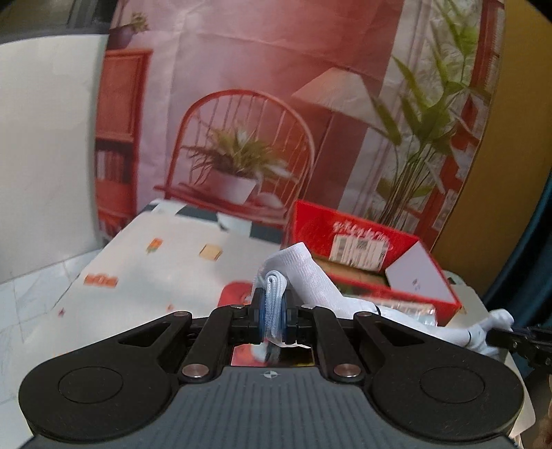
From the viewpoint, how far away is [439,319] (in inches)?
13.00

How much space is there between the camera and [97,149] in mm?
693

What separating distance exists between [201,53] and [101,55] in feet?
1.641

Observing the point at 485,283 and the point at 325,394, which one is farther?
the point at 485,283

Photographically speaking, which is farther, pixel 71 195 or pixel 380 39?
pixel 71 195

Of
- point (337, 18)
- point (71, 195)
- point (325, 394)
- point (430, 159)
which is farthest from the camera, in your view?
point (71, 195)

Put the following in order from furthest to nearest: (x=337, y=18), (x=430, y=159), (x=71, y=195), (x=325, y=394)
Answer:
(x=71, y=195)
(x=430, y=159)
(x=337, y=18)
(x=325, y=394)

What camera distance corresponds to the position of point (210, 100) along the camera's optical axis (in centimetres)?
61.8

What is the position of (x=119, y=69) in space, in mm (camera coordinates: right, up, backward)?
(-465, 483, -564)

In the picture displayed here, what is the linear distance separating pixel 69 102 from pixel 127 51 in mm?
351

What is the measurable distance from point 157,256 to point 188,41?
1.851 feet

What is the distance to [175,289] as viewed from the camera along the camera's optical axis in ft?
1.278

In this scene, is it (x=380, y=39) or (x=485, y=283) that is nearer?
(x=380, y=39)

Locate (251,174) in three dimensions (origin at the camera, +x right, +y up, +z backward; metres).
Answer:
(-0.060, 0.154, -0.718)

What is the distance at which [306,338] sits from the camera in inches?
3.65

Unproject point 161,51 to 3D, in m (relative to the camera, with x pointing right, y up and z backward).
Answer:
(-0.310, 0.496, -0.543)

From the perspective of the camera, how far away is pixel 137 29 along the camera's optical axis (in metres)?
0.499

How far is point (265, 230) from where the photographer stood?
0.625m

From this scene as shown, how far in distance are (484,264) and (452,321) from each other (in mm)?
369

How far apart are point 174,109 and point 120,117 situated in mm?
192

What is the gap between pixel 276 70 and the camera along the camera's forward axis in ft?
1.867

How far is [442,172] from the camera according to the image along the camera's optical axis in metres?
0.639

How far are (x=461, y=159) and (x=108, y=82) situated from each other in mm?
1116
